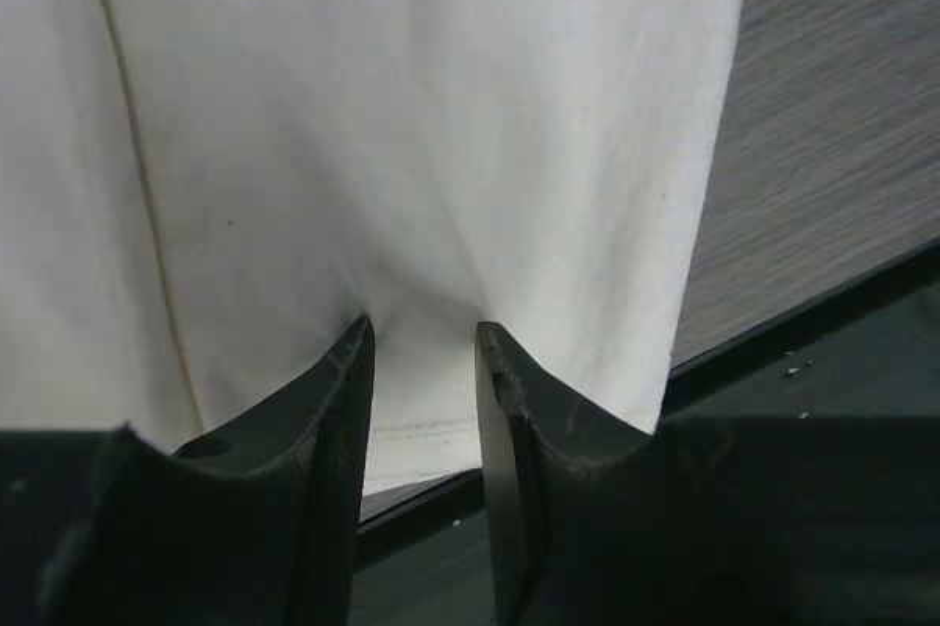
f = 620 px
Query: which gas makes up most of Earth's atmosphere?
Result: nitrogen
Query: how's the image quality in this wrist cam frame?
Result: It's fairly dim and a bit soft, with the nearest parts of the gripper blurred.
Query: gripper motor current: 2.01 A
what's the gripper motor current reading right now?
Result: 2.01 A
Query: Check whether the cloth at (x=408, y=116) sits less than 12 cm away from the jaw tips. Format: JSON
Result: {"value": true}
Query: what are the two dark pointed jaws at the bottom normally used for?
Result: gripping and picking up objects
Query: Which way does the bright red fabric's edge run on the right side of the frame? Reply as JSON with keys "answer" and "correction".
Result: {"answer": "roughly top to bottom, slanting slightly left toward the bottom", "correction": "the fabric is white/off-white, not bright red"}
